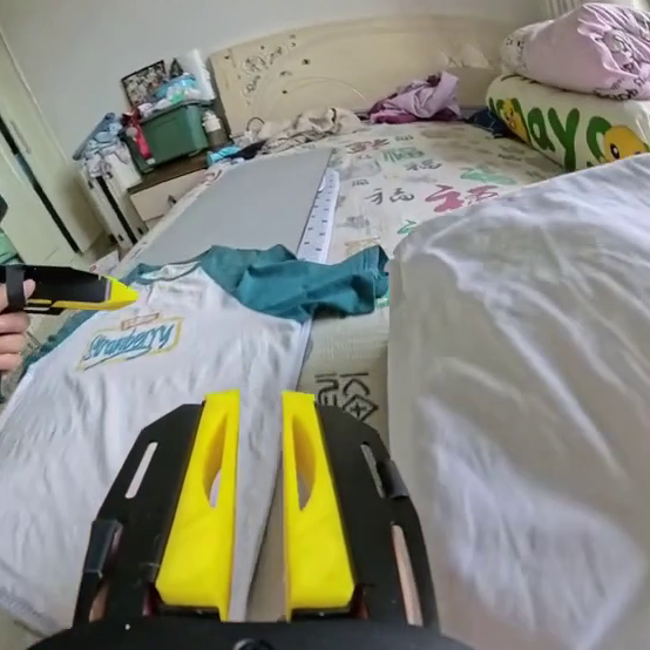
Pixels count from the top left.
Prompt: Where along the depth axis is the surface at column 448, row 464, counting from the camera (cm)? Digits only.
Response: 17.0

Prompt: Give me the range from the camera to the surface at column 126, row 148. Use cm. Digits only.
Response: 200.0

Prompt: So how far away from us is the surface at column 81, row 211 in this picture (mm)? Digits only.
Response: 2546

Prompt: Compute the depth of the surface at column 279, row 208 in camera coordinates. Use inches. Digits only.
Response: 37.3

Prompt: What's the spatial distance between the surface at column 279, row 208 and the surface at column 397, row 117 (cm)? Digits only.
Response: 138.8

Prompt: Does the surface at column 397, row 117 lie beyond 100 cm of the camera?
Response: Yes

